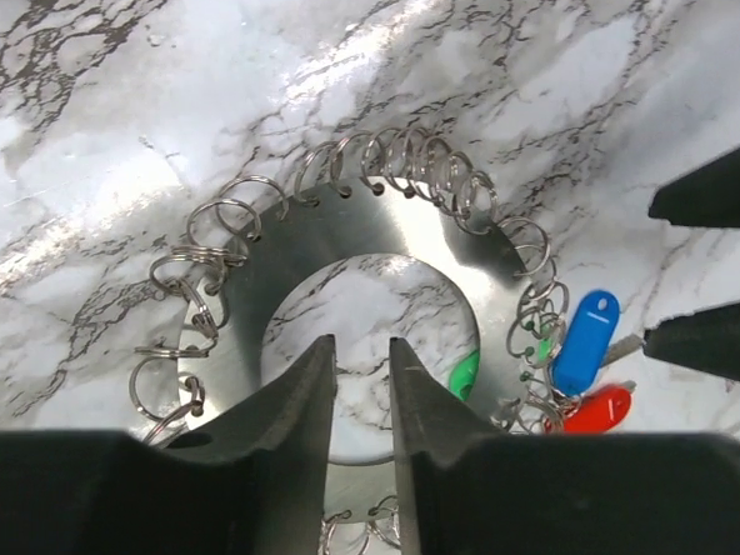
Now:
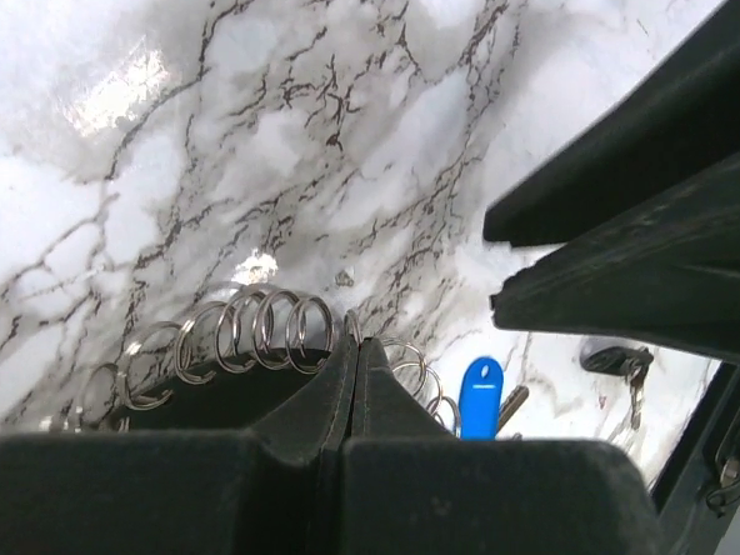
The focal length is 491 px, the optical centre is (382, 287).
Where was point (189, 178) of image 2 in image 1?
[384, 71]
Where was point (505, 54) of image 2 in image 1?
[680, 6]
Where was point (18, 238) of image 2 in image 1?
[268, 92]
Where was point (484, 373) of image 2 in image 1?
[601, 305]
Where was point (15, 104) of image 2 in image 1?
[285, 0]
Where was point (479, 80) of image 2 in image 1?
[647, 28]
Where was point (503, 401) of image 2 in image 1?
[614, 341]
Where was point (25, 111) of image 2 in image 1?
[290, 6]
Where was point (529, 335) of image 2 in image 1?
[655, 287]
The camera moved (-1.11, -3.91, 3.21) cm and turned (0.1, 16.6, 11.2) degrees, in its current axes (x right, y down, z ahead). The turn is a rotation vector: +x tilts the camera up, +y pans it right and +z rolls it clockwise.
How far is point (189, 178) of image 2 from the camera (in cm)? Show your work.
In image 1: (384, 71)
Lens distortion: small
Corrected for the turn = (384, 71) rotated by (-0.1, -16.6, -11.2) degrees = (193, 78)
Parallax in y = 78 − 178 = -100 px
Pixels from centre = 78 − 287 = -209 px
Depth = (focal length × move down − pixels from centre × move ahead) ÷ parallax = (491 × (-3.91) − (-209) × 3.21) ÷ (-100) = (-1919.81 − (-670.89)) ÷ (-100) = -1248.92 ÷ (-100) = 12.5 cm
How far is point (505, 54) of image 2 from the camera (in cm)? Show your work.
In image 1: (680, 6)
Lens distortion: small
Corrected for the turn = (680, 6) rotated by (-0.1, -16.6, -11.2) degrees = (460, 2)
Parallax in y = 2 − 54 = -52 px
Pixels from centre = 2 − 287 = -285 px
Depth = (focal length × move down − pixels from centre × move ahead) ÷ parallax = (491 × (-3.91) − (-285) × 3.21) ÷ (-52) = (-1919.81 − (-914.85)) ÷ (-52) = -1004.96 ÷ (-52) = 19.3 cm
